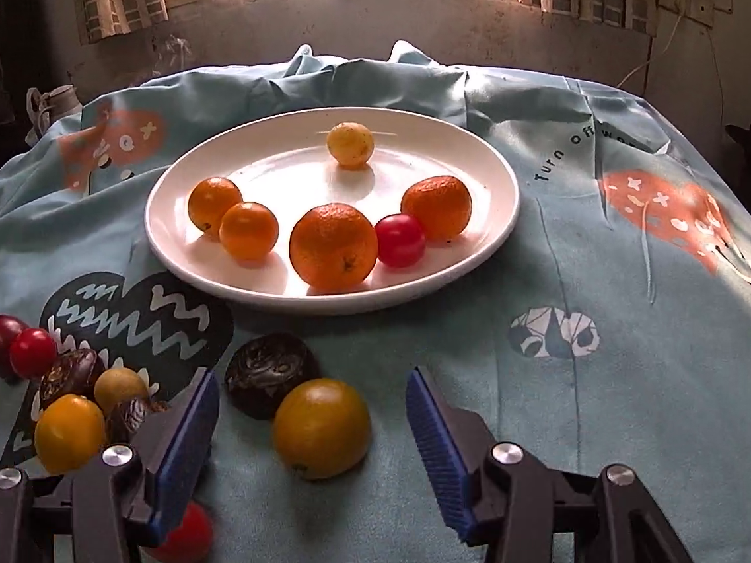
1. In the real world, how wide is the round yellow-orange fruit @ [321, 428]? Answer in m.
roughly 0.037 meters
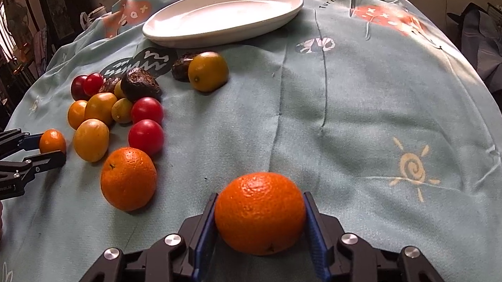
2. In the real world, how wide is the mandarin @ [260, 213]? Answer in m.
roughly 0.042 meters
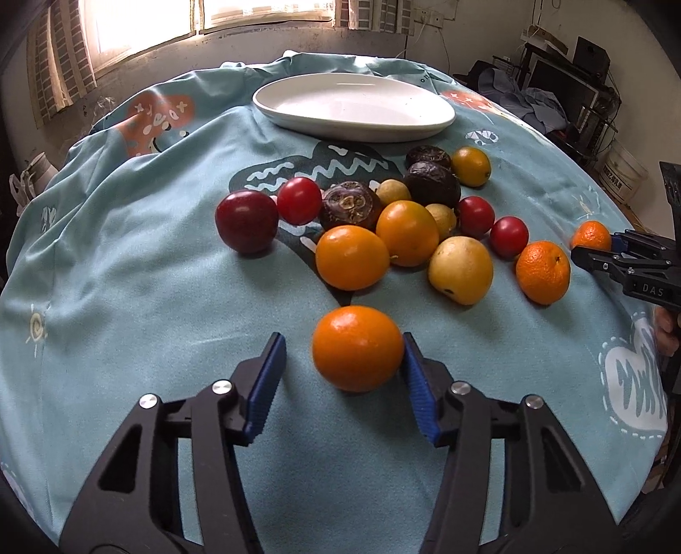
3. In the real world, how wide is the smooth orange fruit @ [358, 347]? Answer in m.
roughly 0.036 meters
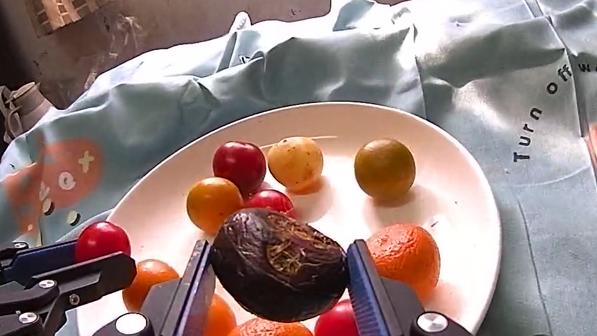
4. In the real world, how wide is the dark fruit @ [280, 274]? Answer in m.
roughly 0.042 meters
